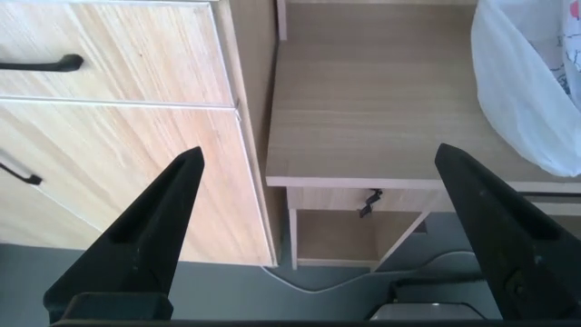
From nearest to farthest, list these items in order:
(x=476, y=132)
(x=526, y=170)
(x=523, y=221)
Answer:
(x=523, y=221) < (x=526, y=170) < (x=476, y=132)

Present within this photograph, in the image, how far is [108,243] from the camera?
8.0 centimetres

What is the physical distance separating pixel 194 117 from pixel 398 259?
937 mm

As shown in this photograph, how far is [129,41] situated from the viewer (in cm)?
29.2

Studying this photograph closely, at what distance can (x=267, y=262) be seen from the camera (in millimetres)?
931

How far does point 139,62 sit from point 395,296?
1.017 meters

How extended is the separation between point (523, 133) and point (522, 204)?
0.407 metres

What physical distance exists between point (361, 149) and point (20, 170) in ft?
1.933

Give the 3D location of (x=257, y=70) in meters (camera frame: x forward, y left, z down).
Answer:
(0.429, 0.041, -0.141)

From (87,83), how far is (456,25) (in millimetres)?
694

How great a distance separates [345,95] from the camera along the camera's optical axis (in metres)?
0.522

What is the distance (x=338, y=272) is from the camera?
1.046 meters

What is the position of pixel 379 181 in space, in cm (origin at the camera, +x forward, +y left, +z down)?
(43.6, -13.5, 1.7)

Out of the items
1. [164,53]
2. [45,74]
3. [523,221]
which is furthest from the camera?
[45,74]

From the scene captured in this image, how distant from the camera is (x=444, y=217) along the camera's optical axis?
1.157 m

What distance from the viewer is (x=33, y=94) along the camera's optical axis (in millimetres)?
366

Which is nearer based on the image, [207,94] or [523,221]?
[523,221]

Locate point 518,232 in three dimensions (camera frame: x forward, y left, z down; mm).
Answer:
(82, -64, 17)

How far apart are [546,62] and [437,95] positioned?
196 millimetres

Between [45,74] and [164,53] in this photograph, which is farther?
[45,74]

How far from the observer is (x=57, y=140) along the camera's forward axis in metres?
0.445

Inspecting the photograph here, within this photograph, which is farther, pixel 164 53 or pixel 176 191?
pixel 164 53

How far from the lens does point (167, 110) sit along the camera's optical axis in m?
0.372
